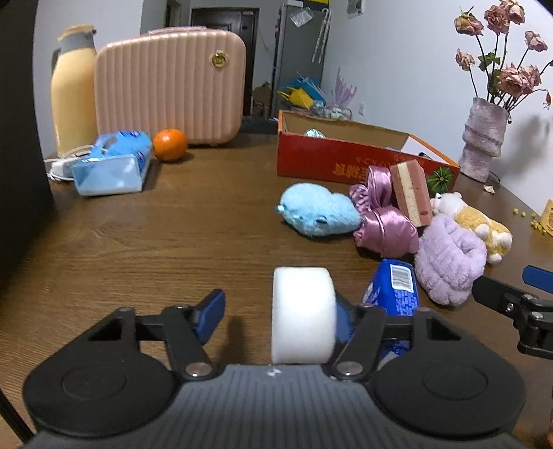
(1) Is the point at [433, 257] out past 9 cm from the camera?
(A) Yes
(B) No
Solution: A
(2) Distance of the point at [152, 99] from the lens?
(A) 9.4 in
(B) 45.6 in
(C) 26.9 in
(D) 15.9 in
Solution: D
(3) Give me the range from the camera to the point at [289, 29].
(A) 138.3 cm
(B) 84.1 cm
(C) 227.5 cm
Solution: C
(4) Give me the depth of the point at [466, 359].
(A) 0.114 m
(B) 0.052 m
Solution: B
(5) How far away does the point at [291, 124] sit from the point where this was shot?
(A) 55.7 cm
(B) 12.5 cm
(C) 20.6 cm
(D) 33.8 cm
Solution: A
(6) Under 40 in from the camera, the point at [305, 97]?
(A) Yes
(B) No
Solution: B
